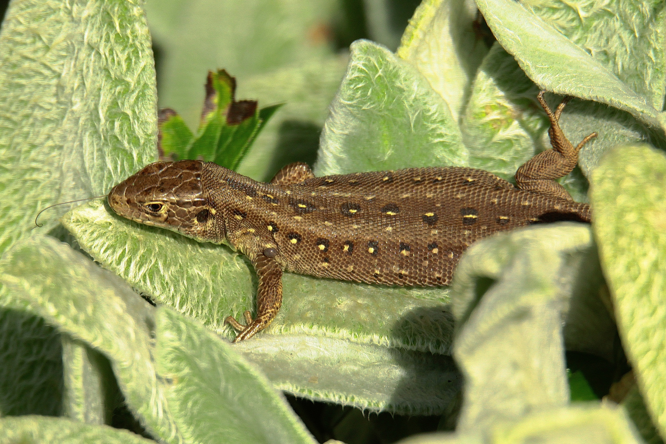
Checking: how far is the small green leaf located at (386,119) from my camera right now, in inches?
The estimated depth of the small green leaf located at (386,119) from the camera is 4.8 inches.
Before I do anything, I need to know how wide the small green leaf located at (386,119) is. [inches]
The real width of the small green leaf located at (386,119) is roughly 0.8 inches.
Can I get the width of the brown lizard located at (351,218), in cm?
To grasp the brown lizard located at (351,218), the gripper must open about 1.8 centimeters.
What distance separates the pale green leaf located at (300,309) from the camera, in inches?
The distance between the lens and the pale green leaf located at (300,309) is 4.7 inches.
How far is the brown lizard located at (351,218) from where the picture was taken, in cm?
The estimated depth of the brown lizard located at (351,218) from the camera is 14.4 centimeters.
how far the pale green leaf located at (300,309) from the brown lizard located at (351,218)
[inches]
The vector from the pale green leaf located at (300,309) to the brown lizard located at (351,218) has a length of 1.2 inches.
